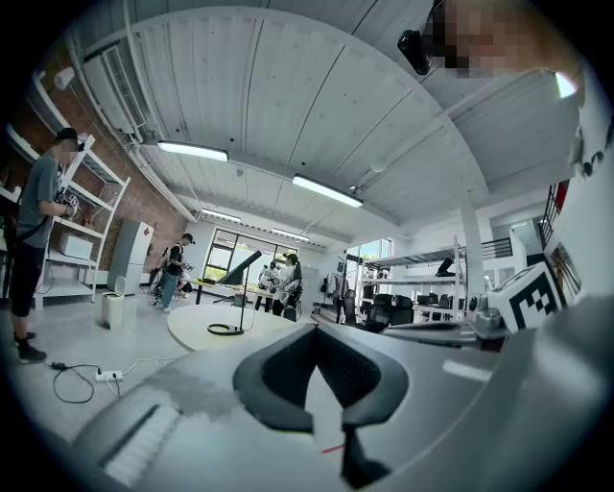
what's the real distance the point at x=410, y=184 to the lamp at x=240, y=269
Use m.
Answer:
2.4 meters
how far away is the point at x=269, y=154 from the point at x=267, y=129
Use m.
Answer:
0.4 meters
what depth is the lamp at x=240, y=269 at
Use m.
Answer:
0.8 meters
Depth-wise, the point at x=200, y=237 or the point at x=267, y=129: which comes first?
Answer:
the point at x=267, y=129
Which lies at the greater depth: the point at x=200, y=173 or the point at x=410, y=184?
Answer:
the point at x=200, y=173
